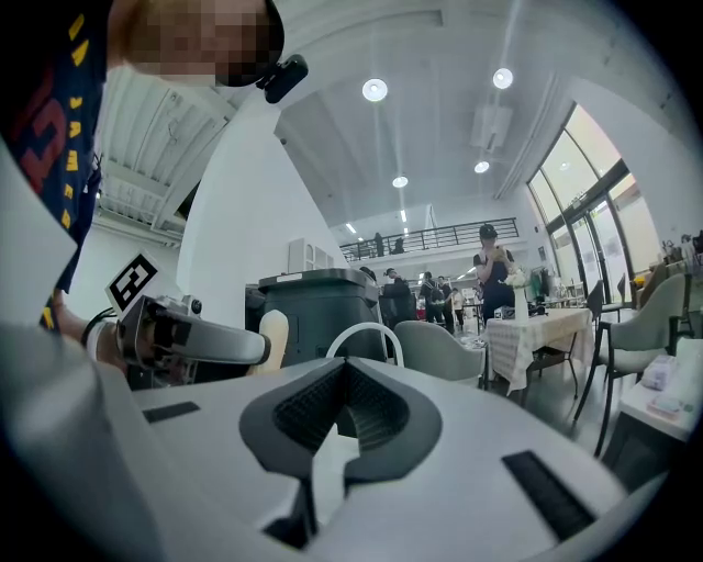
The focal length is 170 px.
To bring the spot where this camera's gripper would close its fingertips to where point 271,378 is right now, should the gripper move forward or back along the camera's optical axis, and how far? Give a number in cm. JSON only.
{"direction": "back", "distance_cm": 3.4}

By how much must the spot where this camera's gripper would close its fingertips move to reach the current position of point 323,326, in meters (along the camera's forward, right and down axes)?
(0.525, -0.098, 0.137)

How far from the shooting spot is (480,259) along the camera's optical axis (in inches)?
55.02

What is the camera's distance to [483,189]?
4.549 meters

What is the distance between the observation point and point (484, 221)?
4771 mm

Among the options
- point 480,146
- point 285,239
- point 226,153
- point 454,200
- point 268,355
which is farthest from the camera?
point 454,200

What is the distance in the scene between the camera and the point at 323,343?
2.024 feet

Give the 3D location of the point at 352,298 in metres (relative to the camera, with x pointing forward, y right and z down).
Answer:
(0.661, 0.007, 0.080)

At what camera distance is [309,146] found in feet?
13.196

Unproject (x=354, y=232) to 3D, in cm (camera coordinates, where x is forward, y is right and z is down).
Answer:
(608.8, 15.1, -172.3)

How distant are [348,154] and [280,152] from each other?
2719 millimetres

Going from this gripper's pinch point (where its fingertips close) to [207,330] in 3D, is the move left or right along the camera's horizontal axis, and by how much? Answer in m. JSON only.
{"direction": "left", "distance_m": 0.101}

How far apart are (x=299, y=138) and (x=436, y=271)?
19.690 ft

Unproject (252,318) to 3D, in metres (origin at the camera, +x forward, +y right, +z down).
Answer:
(0.964, -0.630, 0.262)

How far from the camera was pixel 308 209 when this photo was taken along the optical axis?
2.916 m

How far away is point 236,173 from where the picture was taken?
63.6 centimetres

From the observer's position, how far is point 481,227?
4.443ft

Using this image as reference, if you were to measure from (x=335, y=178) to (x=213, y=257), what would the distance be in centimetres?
531.3

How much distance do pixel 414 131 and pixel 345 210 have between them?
132.76 inches

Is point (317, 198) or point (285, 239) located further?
point (317, 198)

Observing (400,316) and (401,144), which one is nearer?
(400,316)

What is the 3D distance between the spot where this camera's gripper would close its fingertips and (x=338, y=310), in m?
0.540

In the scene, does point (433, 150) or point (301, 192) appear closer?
point (301, 192)

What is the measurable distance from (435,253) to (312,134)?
17.120 feet

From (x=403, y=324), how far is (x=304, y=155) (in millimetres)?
5477

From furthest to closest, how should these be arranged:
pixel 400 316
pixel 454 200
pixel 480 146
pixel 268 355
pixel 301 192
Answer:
pixel 454 200, pixel 480 146, pixel 301 192, pixel 400 316, pixel 268 355

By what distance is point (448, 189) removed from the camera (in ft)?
15.850
